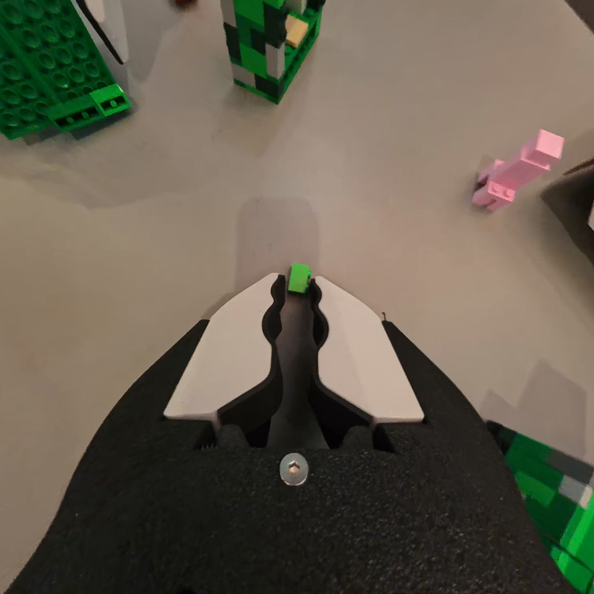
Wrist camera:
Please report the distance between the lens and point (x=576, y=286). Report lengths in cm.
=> roughly 16.1 centimeters
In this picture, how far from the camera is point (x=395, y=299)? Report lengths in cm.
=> roughly 15.1 centimeters
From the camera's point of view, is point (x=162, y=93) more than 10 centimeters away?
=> yes
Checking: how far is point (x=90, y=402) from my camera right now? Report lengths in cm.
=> roughly 13.0 centimeters
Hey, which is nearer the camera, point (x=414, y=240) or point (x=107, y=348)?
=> point (x=107, y=348)
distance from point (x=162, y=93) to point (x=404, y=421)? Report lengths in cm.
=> roughly 21.6 centimeters
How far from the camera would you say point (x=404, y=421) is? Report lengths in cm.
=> roughly 6.2 centimeters
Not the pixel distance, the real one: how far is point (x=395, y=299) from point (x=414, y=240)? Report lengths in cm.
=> roughly 4.0 centimeters
